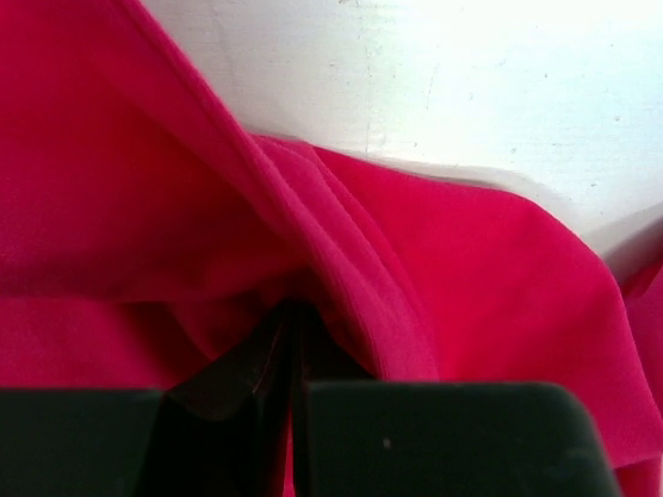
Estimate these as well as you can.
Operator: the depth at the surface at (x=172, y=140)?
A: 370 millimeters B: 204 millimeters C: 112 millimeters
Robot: C
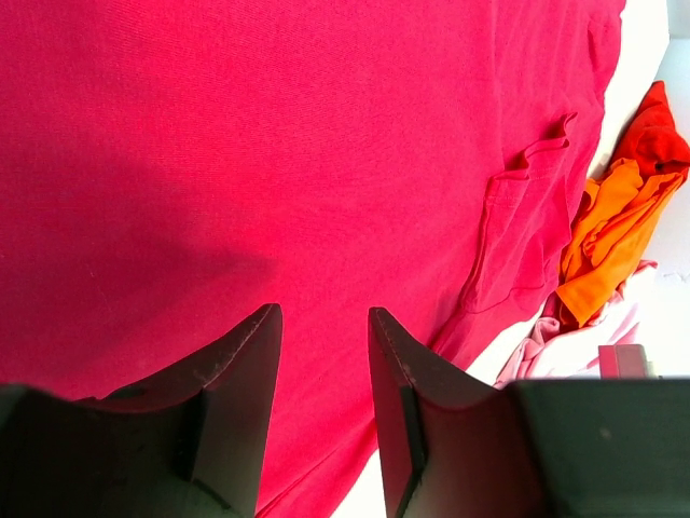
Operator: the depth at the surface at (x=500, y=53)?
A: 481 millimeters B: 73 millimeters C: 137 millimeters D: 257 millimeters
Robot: D
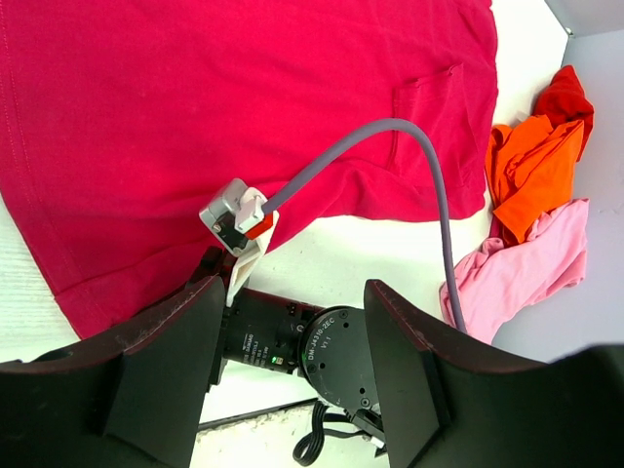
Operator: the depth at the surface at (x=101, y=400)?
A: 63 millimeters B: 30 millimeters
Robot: A
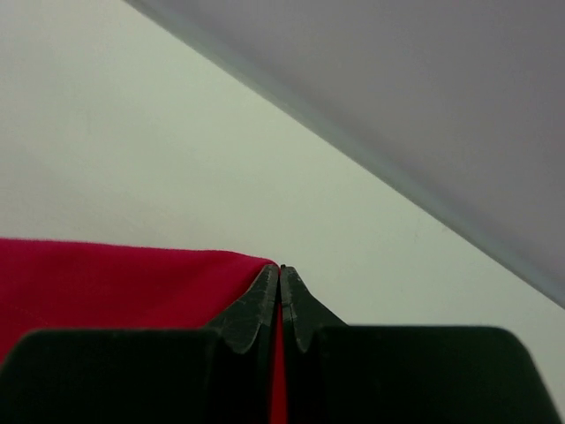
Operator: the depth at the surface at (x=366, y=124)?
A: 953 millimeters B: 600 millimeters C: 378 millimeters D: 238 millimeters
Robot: C
